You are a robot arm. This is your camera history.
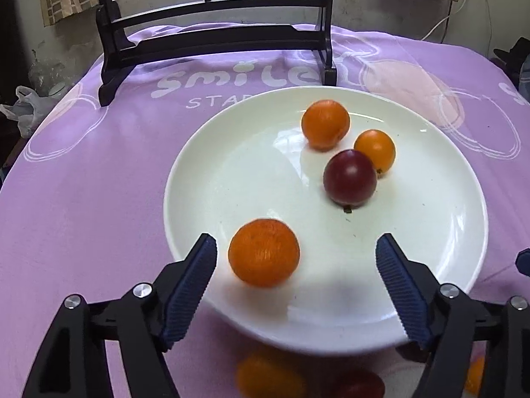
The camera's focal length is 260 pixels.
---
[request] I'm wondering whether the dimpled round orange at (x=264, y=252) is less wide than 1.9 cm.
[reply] nope
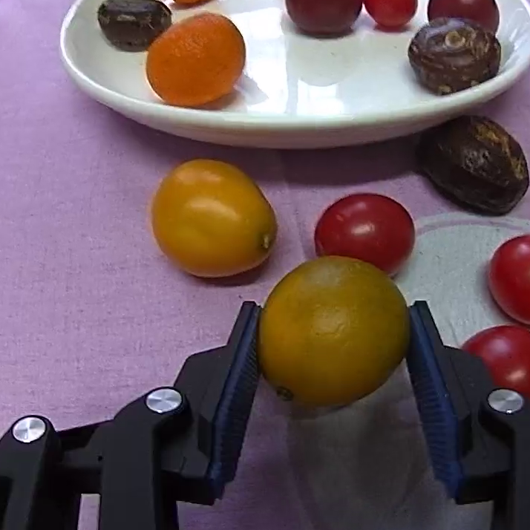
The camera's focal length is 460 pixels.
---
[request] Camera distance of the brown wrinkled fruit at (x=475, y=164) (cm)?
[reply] 16.1 cm
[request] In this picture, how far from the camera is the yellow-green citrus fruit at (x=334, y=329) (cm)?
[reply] 10.1 cm
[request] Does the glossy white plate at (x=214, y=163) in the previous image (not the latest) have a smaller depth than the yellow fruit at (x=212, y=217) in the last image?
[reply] nope
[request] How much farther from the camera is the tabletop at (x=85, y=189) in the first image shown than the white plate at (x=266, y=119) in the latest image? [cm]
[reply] 6.2 cm
